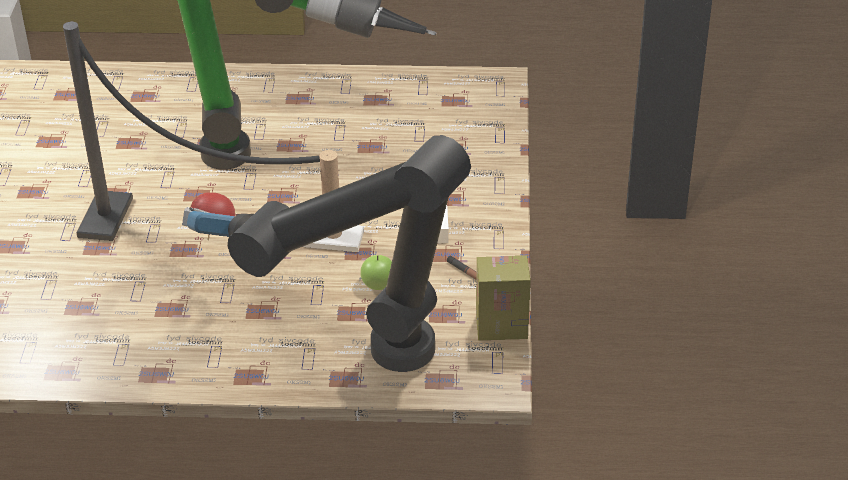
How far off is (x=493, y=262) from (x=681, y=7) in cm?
146.6

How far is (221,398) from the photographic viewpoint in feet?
8.212

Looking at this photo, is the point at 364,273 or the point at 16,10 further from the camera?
the point at 16,10

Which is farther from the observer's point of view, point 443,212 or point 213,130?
point 213,130

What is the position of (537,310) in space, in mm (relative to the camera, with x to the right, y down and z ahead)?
(280, 174, 3955)

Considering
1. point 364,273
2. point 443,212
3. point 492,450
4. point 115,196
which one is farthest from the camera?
point 492,450

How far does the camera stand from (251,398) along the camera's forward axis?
8.210ft

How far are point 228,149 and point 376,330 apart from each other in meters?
0.592

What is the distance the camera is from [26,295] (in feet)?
8.826

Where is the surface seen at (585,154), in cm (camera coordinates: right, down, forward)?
(44.7, -23.6, 443.3)

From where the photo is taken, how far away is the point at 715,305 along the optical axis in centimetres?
396.1

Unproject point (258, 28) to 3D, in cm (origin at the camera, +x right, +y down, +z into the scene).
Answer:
(-50.5, -64.5, 489.1)

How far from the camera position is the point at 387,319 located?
2.483m

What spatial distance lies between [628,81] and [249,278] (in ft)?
7.341

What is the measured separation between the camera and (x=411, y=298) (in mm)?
2458

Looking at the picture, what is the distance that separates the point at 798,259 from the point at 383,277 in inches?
69.32

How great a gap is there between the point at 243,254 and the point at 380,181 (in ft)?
0.768

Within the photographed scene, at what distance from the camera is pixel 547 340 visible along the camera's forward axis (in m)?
3.874

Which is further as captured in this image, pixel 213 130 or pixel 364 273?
pixel 213 130

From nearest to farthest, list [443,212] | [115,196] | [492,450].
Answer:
[443,212] → [115,196] → [492,450]

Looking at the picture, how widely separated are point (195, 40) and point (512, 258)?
0.694m

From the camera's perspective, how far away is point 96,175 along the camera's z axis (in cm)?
276.5

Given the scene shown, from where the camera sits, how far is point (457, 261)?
8.938ft
